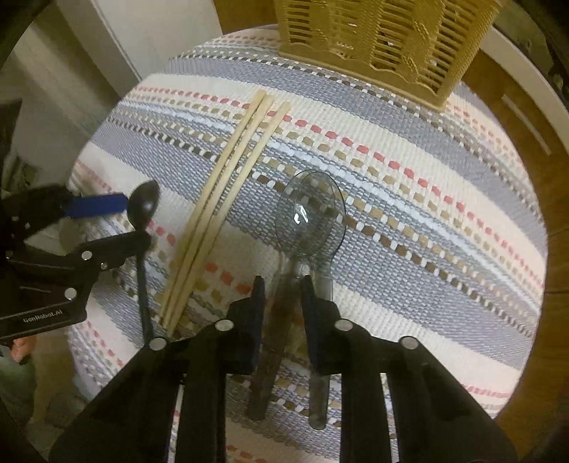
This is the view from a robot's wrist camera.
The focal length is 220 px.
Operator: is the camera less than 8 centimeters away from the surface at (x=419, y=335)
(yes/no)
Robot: No.
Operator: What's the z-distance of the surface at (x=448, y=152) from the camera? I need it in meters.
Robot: ~0.142 meters.
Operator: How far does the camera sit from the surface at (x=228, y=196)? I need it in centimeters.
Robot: ~14.6 centimeters.
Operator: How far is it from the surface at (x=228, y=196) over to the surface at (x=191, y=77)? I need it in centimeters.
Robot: ~17.2 centimeters.
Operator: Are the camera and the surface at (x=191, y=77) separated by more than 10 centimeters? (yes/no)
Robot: Yes.
